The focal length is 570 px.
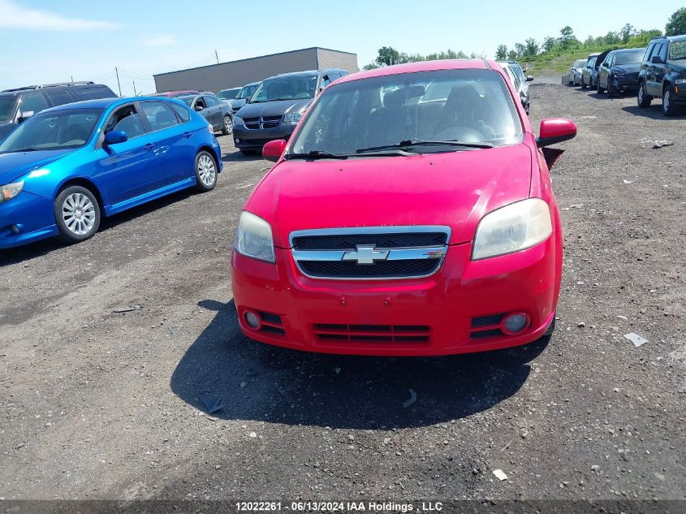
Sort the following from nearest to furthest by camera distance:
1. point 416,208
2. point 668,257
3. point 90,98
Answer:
point 416,208 → point 668,257 → point 90,98

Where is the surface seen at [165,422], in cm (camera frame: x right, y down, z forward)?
(-100, 93, 320)

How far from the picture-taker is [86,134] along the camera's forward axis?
25.3 ft

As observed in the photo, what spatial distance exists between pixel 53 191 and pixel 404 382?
5.47m

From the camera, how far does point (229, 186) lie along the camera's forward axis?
1013cm

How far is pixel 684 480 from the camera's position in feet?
7.84

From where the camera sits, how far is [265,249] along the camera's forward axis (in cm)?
327

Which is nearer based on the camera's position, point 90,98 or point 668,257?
point 668,257

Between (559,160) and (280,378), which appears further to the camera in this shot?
(559,160)

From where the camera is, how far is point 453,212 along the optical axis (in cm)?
301

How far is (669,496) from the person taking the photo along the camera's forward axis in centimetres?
232

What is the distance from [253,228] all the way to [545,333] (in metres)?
1.83

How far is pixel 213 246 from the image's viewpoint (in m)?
6.47

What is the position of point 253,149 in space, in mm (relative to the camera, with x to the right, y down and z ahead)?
(-2140, -2568, 13617)

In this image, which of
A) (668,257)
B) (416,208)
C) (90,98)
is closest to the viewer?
(416,208)

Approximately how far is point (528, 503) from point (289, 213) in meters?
1.91

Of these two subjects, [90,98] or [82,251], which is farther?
[90,98]

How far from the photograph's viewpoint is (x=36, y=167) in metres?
6.87

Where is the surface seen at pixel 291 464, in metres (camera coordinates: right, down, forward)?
(-0.25, 1.00, 2.75)

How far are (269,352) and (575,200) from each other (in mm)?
4735

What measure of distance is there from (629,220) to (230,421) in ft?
15.5

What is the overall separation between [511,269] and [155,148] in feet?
22.4

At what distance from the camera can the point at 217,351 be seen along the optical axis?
156 inches
